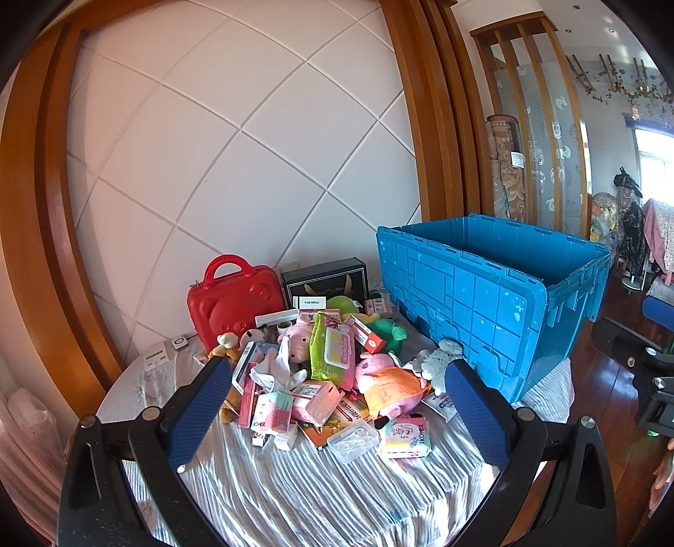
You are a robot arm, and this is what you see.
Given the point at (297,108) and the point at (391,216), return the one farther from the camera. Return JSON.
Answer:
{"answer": "point at (391,216)"}
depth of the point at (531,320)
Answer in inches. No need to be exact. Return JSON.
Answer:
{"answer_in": 12}
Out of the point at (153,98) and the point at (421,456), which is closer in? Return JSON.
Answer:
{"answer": "point at (421,456)"}
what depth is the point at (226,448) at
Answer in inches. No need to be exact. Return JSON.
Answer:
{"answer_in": 17}
